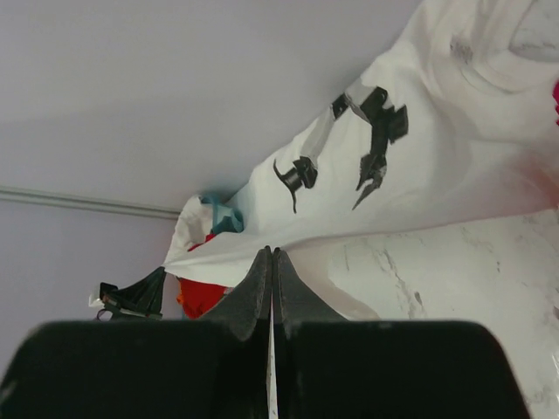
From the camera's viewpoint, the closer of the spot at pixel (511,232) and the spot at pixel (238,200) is the spot at pixel (511,232).
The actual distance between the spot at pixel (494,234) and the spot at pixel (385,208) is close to 0.12 metres.
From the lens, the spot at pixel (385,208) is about 0.41 metres away.
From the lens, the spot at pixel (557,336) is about 0.26 metres away.
